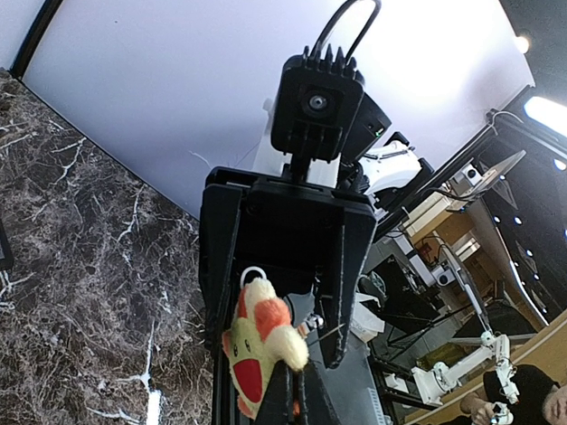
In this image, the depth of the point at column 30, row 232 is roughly 34 centimeters.
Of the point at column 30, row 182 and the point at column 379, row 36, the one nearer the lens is the point at column 30, row 182.
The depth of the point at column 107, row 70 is 56 centimeters.
